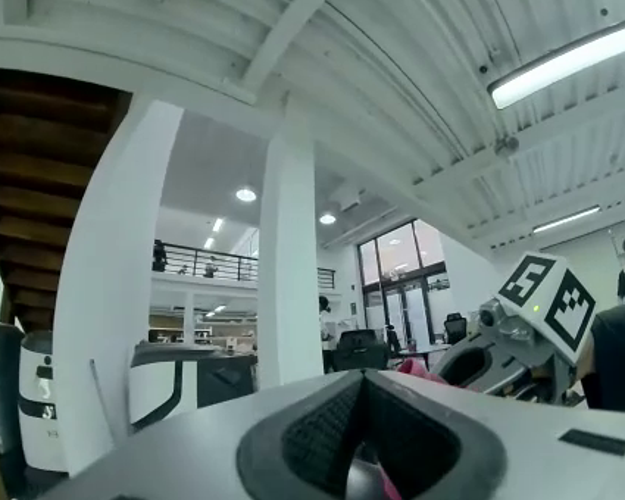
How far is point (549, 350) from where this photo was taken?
0.098 m

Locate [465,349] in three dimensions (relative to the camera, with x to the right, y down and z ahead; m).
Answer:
(0.155, 0.104, 0.181)

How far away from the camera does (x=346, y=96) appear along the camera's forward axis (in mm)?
1425

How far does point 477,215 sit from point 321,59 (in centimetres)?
320.8

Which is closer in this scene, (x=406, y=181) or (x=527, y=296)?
(x=527, y=296)

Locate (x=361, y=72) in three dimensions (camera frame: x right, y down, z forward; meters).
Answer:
(0.268, -1.188, 1.239)

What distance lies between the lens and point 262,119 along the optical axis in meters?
1.347

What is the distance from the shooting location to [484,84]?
3.564 ft

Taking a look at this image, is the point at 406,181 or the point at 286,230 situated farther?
the point at 406,181

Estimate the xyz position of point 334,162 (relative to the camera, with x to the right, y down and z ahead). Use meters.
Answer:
(0.161, -0.708, 1.729)

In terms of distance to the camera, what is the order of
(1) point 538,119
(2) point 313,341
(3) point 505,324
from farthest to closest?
(1) point 538,119
(2) point 313,341
(3) point 505,324

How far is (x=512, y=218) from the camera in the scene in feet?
9.057

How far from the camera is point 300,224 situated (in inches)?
44.82

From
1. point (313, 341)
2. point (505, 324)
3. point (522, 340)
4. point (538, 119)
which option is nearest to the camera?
point (522, 340)

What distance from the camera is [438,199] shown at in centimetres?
249.9

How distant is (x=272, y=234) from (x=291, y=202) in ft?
0.663

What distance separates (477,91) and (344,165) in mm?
1207

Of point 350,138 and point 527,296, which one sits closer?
point 527,296

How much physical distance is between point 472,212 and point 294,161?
303.6cm

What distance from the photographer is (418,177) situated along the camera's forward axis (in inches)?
87.93

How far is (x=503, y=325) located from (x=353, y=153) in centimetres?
179.4

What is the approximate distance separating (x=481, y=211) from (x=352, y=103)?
2710mm

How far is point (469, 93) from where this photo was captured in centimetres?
120.3
